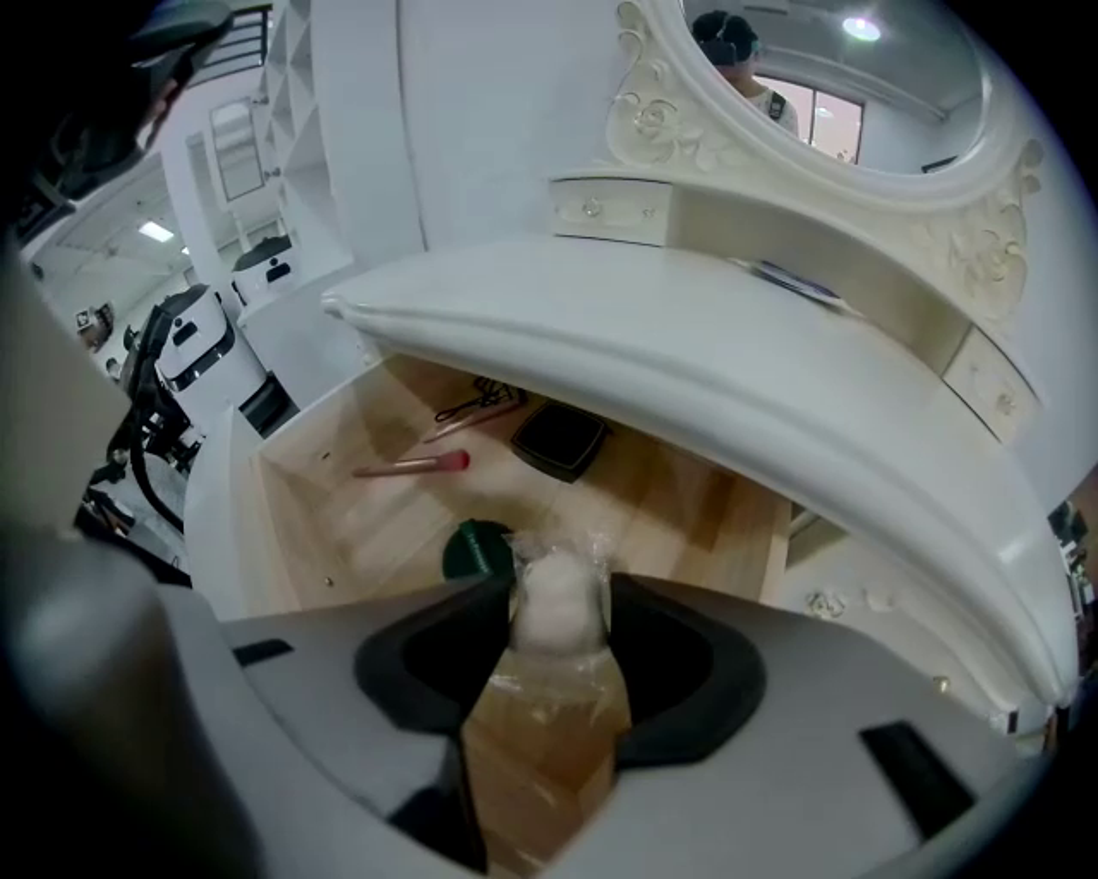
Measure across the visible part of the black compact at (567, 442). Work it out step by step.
Physical size ≈ 6.9 cm
Edges: (523, 421), (594, 456)
Apparent size = sqrt((594 - 523)^2 + (456 - 421)^2) = 79 px
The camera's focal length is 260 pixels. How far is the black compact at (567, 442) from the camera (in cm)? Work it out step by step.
Depth = focal length * physical size / apparent size = 260 * 6.9 / 79 = 22.7 cm
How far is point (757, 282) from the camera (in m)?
0.176
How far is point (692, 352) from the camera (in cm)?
7.5
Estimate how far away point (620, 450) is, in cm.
22.2
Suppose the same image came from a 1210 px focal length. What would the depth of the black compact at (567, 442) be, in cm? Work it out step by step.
Depth = focal length * physical size / apparent size = 1210 * 6.9 / 79 = 105.7 cm
